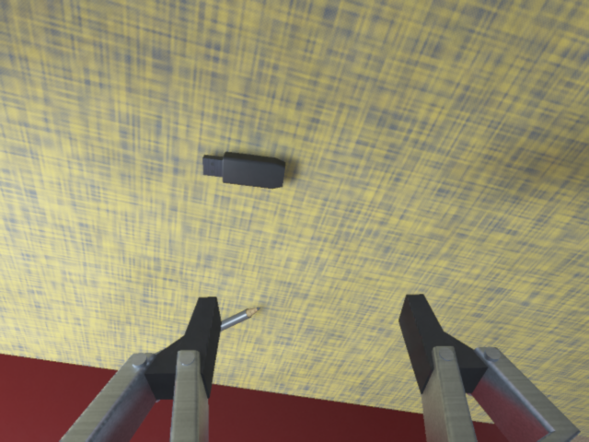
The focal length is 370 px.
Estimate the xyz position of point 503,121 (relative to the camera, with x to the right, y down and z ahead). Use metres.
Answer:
(0.117, -0.056, 0.204)

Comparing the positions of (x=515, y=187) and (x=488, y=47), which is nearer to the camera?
(x=488, y=47)

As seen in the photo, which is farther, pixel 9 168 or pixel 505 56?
pixel 9 168

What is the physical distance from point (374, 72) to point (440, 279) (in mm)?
172

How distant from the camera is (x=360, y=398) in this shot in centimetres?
40.8

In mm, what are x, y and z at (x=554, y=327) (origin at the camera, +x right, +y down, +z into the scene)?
(228, 93, 321)

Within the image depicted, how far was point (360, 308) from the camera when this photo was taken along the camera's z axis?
30.9 centimetres

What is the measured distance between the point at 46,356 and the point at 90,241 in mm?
184

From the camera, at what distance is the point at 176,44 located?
0.183 metres

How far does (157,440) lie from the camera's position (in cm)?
54.6

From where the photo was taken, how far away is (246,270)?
0.283m

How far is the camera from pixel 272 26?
17.7 cm

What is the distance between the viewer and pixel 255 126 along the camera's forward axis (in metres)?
0.209

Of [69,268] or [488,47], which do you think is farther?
[69,268]

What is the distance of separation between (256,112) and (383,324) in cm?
21.7

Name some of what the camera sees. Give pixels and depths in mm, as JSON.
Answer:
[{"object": "plug", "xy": [246, 169], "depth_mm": 217}]

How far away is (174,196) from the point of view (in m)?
0.241

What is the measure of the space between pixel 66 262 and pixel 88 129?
12.3cm
